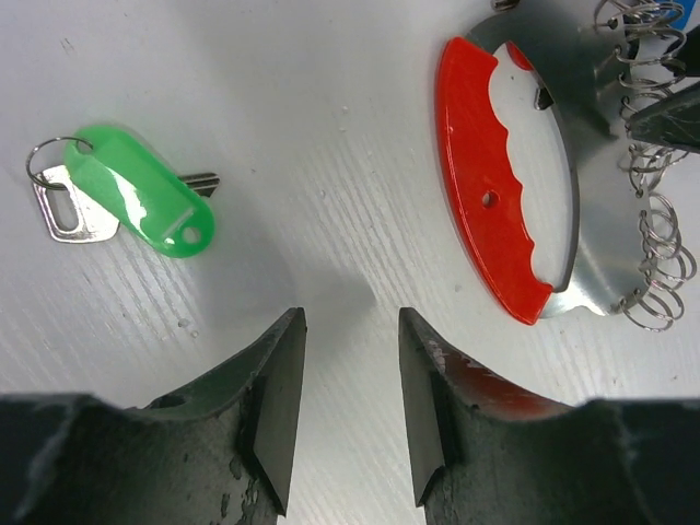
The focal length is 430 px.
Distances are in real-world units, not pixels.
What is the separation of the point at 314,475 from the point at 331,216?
0.341 feet

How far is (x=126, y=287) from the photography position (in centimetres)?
13.9

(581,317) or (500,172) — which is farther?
(581,317)

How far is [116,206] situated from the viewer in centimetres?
12.9

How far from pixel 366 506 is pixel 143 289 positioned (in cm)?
12.8

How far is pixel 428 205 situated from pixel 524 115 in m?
0.05

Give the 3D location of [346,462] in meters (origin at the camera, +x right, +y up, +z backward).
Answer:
(-0.004, -0.082, -0.173)

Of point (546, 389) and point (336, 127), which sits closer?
point (336, 127)

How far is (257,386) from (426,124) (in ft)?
0.38

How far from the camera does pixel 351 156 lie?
0.15 m

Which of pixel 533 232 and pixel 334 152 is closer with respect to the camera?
pixel 334 152

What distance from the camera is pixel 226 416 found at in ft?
0.21

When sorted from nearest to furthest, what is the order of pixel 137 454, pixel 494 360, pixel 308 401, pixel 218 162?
pixel 137 454
pixel 218 162
pixel 308 401
pixel 494 360

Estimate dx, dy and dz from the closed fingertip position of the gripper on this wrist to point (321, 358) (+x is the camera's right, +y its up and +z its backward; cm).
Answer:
(-1.1, -1.7, -1.3)

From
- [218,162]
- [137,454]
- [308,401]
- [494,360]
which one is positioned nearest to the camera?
[137,454]

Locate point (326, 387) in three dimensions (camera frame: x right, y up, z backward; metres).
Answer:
(-0.012, -0.049, -0.165)

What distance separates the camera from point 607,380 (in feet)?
0.67

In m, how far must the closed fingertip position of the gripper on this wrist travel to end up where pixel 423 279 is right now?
0.04

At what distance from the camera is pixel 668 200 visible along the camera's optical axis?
195 mm

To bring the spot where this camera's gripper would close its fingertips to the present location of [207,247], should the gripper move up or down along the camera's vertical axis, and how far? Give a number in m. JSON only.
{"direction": "up", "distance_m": 0.024}

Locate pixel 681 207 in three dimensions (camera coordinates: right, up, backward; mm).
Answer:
(153, 26, -198)

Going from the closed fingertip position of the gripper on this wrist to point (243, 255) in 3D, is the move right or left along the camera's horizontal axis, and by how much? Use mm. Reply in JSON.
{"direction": "left", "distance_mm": 37}

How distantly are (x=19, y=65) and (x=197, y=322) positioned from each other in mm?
92

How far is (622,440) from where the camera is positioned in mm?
31

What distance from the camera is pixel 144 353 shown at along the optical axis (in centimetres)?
14.5

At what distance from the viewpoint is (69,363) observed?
0.14m

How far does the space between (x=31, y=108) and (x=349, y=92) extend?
0.10 metres
